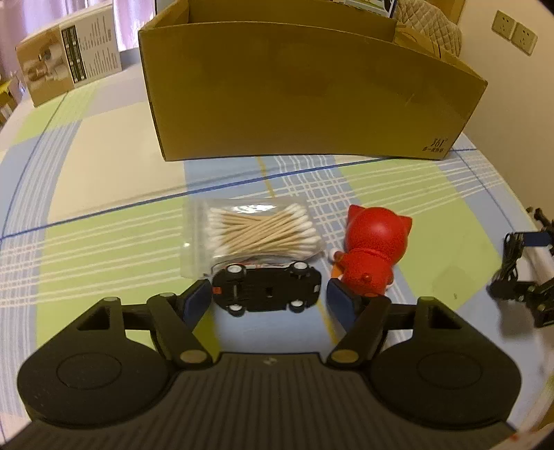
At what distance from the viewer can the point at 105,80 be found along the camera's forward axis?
1.044ft

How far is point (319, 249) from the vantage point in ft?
0.550

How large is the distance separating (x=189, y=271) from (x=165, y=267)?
0.019 metres

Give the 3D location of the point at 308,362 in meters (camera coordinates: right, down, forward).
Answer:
(0.010, 0.036, 0.058)

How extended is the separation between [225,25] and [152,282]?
0.582 feet

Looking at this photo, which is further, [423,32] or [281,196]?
[423,32]

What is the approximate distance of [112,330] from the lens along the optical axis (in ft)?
0.217

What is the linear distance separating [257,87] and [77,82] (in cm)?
36.4

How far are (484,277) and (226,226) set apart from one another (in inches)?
9.59

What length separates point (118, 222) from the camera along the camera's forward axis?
183 mm

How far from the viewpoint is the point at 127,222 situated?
0.604 feet

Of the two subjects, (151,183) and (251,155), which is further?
(251,155)

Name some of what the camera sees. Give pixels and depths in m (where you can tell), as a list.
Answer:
- black toy car (267, 289): 0.151 m
- checked tablecloth (104, 242): 0.171 m
- printed carton (69, 66)
- open cardboard box (312, 97): 0.187 m

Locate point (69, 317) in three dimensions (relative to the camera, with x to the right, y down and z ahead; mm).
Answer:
(-144, 70, 133)

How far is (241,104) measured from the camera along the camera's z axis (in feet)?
0.608

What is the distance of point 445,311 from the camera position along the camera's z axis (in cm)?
7.4

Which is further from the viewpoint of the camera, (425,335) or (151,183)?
(151,183)

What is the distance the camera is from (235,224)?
17.1cm
